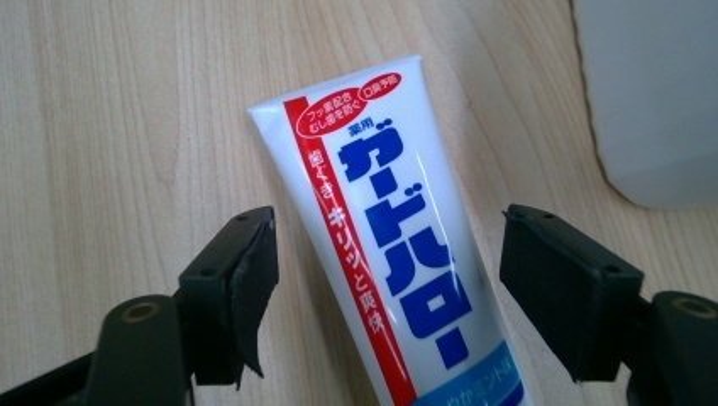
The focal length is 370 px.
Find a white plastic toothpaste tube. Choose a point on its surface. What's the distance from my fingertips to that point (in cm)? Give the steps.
Where the fingertips would meet: at (387, 224), depth ≈ 11.2 cm
White plastic toothpaste tube: at (349, 132), depth ≈ 11.4 cm
Ahead = object depth − fingertip depth = 11.4 − 11.2 = 0.2 cm
Right of the fingertips ≈ -1.2 cm
Down from the fingertips ≈ -2.8 cm
Total distance = √(ahead² + right² + down²) = √(0.2² + (-1.2)² + (-2.8)²) = 3.1 cm
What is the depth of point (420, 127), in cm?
11.4
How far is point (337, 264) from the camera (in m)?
0.104
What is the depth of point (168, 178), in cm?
12.8
